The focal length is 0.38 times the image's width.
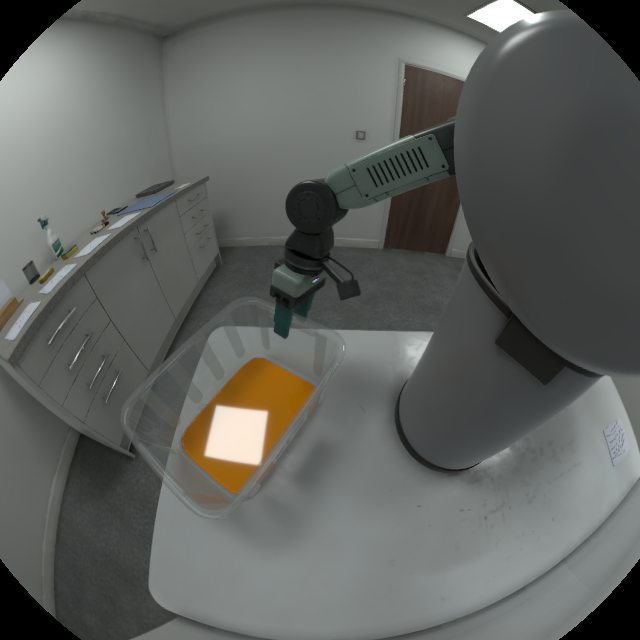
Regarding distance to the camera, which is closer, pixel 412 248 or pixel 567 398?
pixel 567 398

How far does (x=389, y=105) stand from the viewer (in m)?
1.46

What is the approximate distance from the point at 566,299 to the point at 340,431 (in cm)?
42.0

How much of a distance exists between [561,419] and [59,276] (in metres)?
1.82

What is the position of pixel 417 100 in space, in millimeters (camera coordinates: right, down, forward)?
(868, -1954, 1379)

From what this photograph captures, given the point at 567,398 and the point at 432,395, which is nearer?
the point at 567,398

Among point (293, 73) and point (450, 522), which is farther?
point (293, 73)

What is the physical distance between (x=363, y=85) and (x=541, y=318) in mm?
2363

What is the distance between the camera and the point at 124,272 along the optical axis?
93.2cm

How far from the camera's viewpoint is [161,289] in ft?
4.22

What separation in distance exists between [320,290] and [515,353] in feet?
5.96

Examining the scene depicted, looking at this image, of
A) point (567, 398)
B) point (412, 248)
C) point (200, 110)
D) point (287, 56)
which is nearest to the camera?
point (567, 398)

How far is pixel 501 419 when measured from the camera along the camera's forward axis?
203 millimetres

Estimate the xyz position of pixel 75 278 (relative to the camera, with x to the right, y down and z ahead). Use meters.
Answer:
(-0.966, -0.164, 0.588)

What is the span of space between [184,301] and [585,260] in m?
1.90

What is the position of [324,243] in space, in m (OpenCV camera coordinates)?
(0.006, -0.104, 0.315)

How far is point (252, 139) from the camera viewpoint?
1.72 m

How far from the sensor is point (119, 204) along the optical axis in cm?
125.9

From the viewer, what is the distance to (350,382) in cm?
50.7

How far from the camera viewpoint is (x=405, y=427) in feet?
1.28

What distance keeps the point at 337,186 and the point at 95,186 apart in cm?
189.9

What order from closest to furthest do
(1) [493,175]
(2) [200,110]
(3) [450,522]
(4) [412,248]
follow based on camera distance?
(1) [493,175] → (3) [450,522] → (2) [200,110] → (4) [412,248]

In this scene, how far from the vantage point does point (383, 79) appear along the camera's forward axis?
127.5 centimetres
